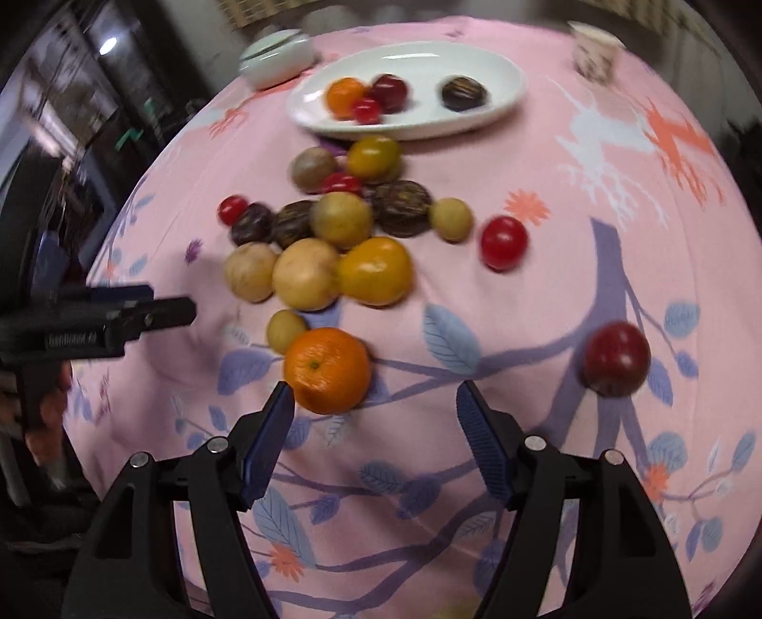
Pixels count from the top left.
will need to grip the orange fruit at (326, 364), how wide is it
Give it in m. Answer in JSON.
Answer:
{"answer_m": 0.043}
how far apart the dark red fruit at (617, 353) and the white oval plate at (424, 65)
Give it in m. Answer in JSON.
Answer:
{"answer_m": 0.383}
